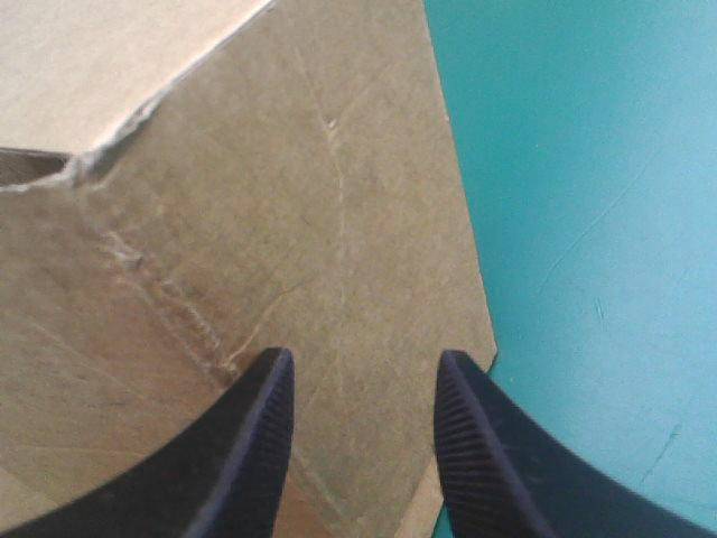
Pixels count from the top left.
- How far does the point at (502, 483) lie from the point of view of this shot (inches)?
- 2.9 in
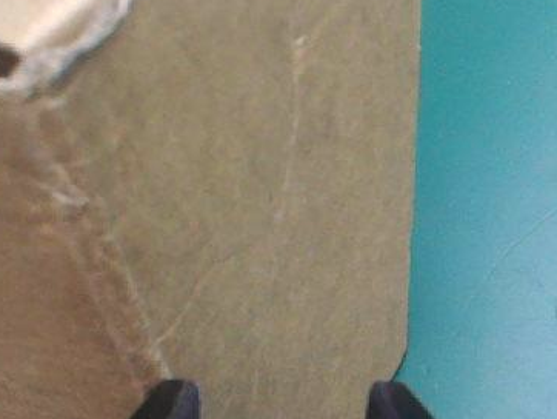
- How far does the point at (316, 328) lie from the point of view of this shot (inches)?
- 7.1 in
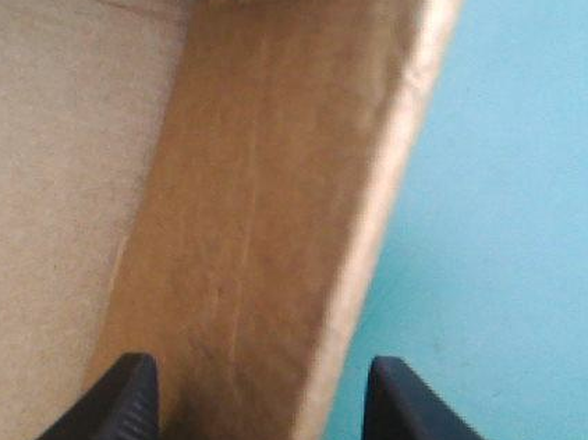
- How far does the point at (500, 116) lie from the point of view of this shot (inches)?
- 7.0 in
